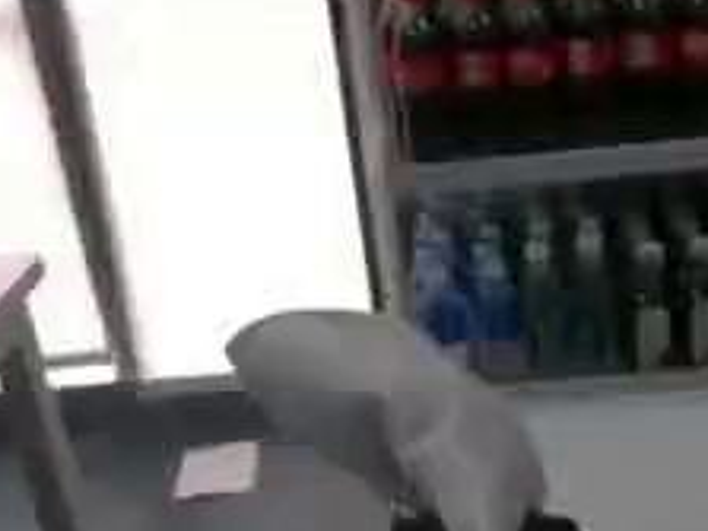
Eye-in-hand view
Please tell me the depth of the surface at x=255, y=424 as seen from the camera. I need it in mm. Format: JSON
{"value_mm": 2210}
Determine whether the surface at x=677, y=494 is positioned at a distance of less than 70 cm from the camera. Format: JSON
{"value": true}
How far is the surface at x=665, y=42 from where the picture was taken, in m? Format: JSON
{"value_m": 1.303}
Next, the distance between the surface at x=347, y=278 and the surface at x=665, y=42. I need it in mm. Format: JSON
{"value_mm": 970}
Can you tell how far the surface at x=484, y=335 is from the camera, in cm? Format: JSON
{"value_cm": 145.7}
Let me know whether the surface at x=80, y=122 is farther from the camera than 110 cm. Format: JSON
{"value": true}
